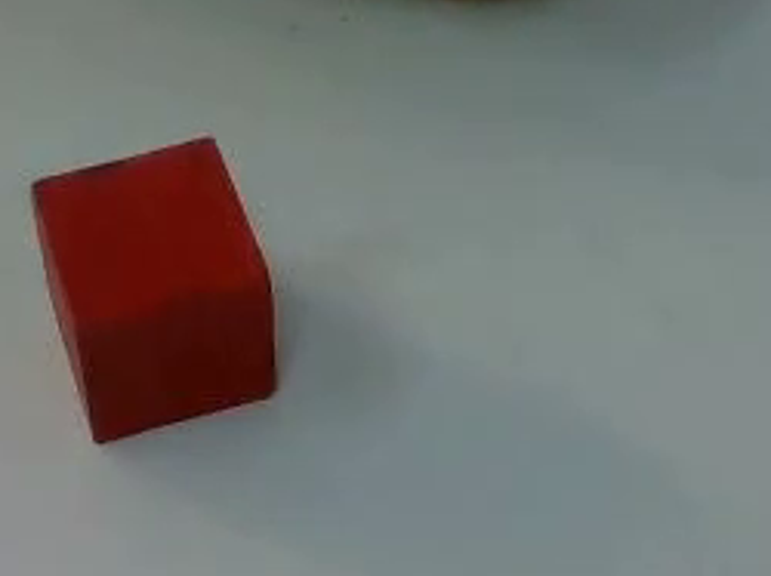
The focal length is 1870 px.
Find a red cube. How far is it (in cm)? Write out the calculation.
Position in the image: (161, 284)
Edges: (126, 162), (196, 415)
Span in the image = √((196 − 126)² + (415 − 162)²) = 263 px
Physical span ≈ 6.6 cm
Depth = focal length × physical span / span in the image = 1870 × 6.6 / 263 = 46.9 cm
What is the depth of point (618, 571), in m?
0.444
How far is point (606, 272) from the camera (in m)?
0.505
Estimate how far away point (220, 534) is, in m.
0.452
